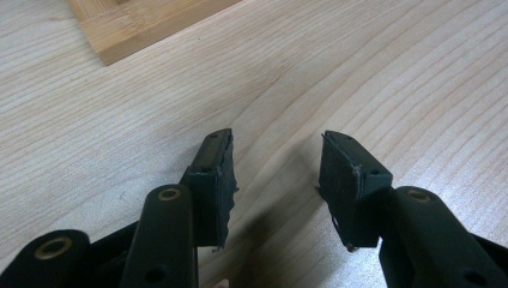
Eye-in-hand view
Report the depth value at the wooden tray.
0.121m

